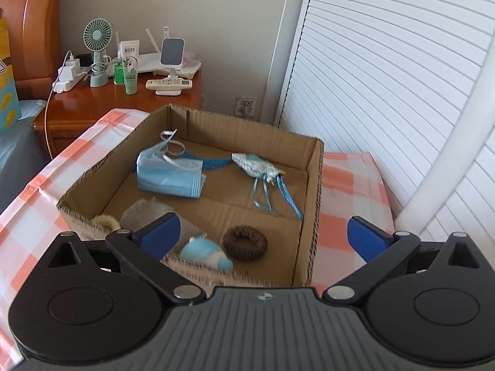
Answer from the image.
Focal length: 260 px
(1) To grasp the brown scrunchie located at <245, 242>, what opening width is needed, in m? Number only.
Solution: 0.050
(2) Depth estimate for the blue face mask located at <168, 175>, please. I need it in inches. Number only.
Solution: 12.1
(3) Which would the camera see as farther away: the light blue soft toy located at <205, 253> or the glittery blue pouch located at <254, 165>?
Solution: glittery blue pouch
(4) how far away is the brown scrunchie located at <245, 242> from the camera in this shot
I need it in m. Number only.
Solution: 0.278
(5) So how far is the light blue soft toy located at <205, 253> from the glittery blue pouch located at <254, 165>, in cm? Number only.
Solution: 17.1
